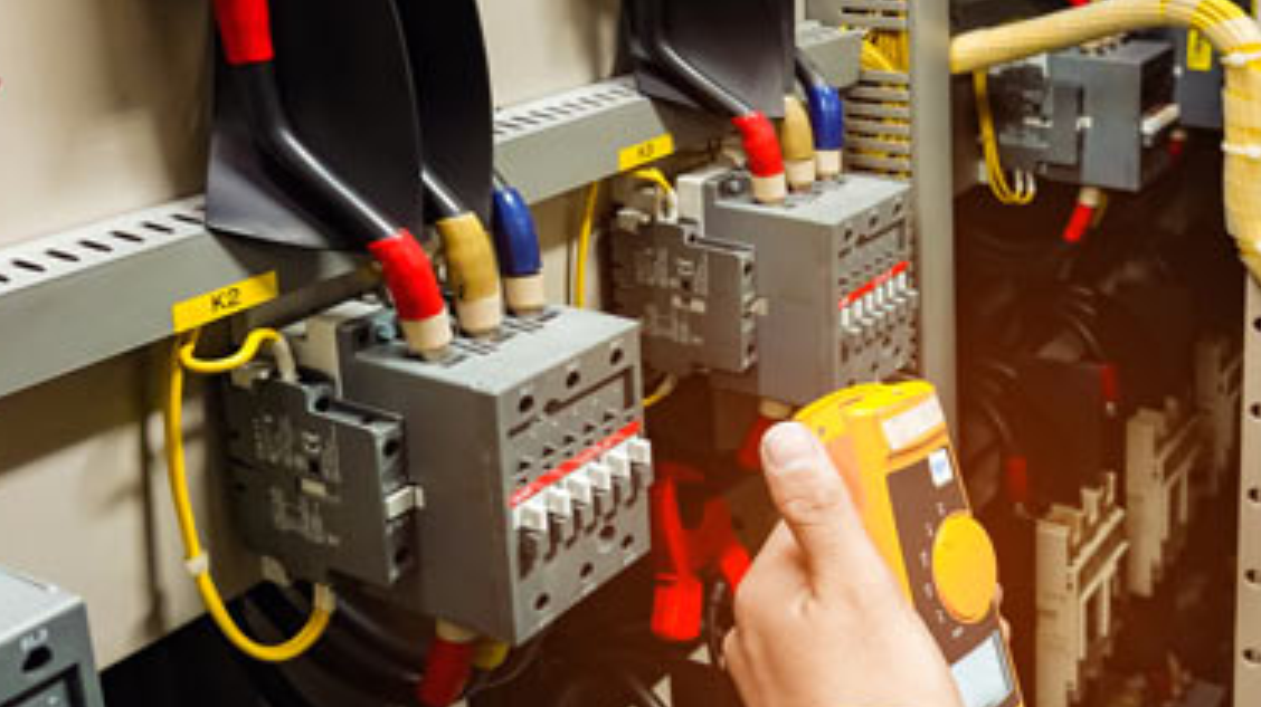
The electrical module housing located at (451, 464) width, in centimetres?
Looks like 9.3 cm.
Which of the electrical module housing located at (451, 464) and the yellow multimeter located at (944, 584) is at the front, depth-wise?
That would be the electrical module housing.
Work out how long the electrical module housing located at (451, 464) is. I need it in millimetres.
Looks like 141 mm.
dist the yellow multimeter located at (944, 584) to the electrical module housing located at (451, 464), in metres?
Straight line: 0.251 m.
